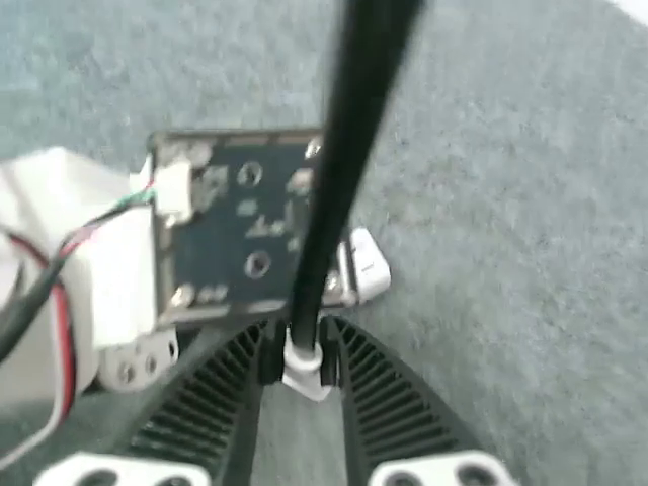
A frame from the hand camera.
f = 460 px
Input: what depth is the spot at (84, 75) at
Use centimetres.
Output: The camera is 27.9 cm from the spot at (84, 75).
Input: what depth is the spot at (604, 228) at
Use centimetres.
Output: The camera is 27.6 cm from the spot at (604, 228).
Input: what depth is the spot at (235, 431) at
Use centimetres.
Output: The camera is 8.4 cm from the spot at (235, 431).
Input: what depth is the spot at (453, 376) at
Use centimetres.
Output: The camera is 23.4 cm from the spot at (453, 376).
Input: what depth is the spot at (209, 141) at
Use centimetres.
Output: The camera is 12.0 cm from the spot at (209, 141).
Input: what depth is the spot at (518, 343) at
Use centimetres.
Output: The camera is 24.4 cm from the spot at (518, 343).
